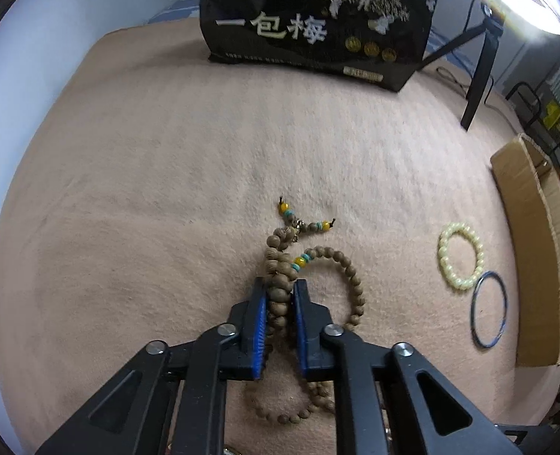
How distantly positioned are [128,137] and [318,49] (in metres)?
0.200

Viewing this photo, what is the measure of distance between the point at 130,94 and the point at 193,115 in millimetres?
97

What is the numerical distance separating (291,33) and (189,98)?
0.120m

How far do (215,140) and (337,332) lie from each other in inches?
5.93

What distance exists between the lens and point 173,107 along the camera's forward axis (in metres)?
0.172

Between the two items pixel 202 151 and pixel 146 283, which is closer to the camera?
pixel 146 283

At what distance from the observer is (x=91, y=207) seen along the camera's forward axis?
0.132 meters

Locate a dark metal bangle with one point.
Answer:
(489,309)

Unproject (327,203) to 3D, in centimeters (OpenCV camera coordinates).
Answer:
(3.2, -1.6, 15.1)

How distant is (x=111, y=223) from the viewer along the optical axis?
13.1 centimetres

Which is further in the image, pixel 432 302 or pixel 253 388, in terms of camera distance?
pixel 432 302

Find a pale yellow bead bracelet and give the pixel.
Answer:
(461,254)

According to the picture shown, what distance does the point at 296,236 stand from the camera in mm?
138

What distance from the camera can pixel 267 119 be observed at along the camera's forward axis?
173 millimetres

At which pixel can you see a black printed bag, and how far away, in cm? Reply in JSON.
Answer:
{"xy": [315, 30], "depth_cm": 16.6}

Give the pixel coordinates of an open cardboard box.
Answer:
(532,230)

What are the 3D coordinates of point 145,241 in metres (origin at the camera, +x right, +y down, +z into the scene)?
(-0.086, 0.009, 0.130)

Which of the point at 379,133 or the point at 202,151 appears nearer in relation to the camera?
the point at 202,151

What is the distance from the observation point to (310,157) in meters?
0.163

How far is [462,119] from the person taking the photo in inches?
8.71

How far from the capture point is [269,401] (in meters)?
0.105
